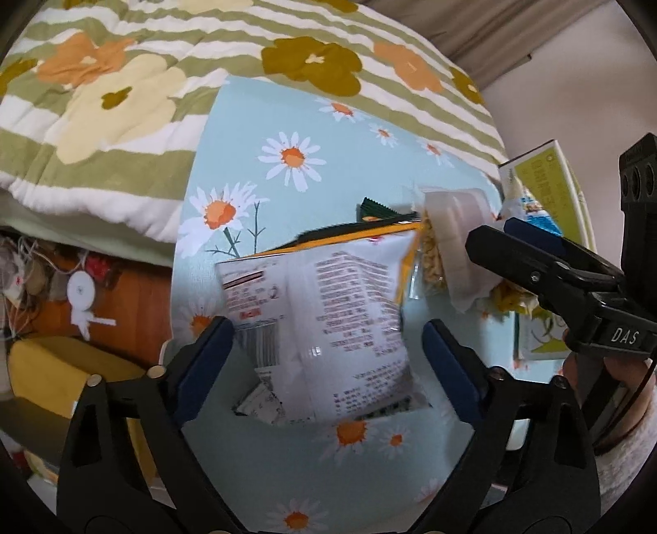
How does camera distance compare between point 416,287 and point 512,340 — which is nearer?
point 416,287

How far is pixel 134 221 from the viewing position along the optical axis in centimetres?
27.6

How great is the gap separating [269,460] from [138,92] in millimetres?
543

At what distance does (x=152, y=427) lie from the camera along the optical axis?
0.042m

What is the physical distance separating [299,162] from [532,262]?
17.2cm

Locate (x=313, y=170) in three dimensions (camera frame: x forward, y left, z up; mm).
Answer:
(193, 11, 65)

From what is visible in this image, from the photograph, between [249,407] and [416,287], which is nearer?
[249,407]

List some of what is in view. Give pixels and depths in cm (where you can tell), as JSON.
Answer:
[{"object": "white snack bag", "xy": [329, 325]}, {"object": "white plug", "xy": [82, 292]}, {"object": "daisy-print table", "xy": [288, 132], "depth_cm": 19.3}, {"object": "yellow packet", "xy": [370, 236]}]

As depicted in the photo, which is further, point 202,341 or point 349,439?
point 349,439

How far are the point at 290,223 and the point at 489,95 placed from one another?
1.493 m

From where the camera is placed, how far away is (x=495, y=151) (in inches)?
29.32

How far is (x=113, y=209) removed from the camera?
0.829ft

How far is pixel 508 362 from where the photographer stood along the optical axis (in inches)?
10.12

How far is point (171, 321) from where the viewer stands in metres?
0.127

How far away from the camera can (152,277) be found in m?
0.712

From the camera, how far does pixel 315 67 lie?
0.483m

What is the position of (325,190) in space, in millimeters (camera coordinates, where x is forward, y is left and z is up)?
(193, 2, 48)

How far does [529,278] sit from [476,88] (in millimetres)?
1319
